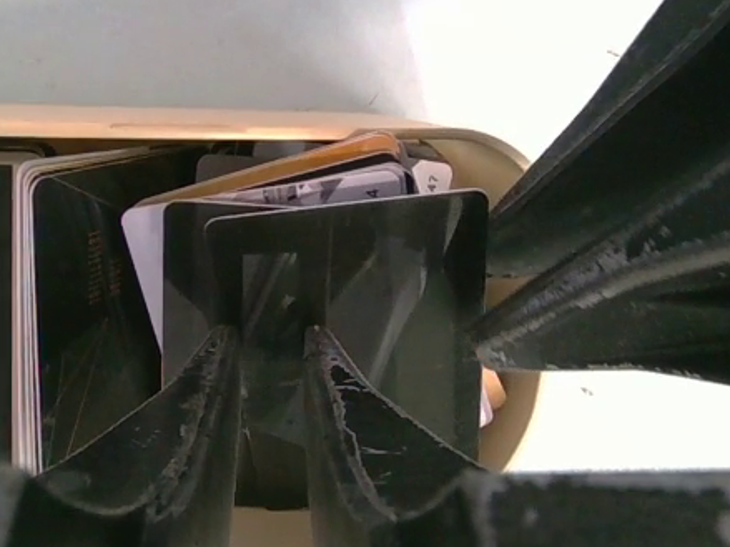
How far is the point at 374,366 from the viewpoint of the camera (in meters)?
0.157

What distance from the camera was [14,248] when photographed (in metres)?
0.118

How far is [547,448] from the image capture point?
262 mm

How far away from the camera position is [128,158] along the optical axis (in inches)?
5.00

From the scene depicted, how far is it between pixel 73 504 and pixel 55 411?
102mm

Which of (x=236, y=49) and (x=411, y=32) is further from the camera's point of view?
(x=411, y=32)

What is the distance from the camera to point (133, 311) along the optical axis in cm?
14.2

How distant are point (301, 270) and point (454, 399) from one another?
0.049 meters

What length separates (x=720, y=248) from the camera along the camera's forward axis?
0.330 feet

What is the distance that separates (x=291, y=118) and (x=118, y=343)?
60 mm

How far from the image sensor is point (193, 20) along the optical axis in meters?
0.159

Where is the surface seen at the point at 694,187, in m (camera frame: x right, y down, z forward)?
(0.044, -0.012, 0.102)

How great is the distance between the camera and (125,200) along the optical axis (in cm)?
13.0

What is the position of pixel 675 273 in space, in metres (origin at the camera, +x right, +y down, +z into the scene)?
(0.044, 0.000, 0.108)

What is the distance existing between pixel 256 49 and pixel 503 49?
0.240 feet

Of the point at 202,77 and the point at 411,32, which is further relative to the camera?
the point at 411,32

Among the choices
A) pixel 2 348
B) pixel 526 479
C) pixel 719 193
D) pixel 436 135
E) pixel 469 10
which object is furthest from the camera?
pixel 469 10

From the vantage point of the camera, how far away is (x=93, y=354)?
5.33 inches

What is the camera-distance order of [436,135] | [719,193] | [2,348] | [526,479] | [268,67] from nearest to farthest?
[526,479] → [719,193] → [2,348] → [436,135] → [268,67]

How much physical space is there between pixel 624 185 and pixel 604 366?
3.6 centimetres

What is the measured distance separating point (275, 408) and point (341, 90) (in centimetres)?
8.1

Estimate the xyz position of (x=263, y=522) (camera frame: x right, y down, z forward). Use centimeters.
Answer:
(-2.5, 6.0, 17.1)

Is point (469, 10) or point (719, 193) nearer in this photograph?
point (719, 193)
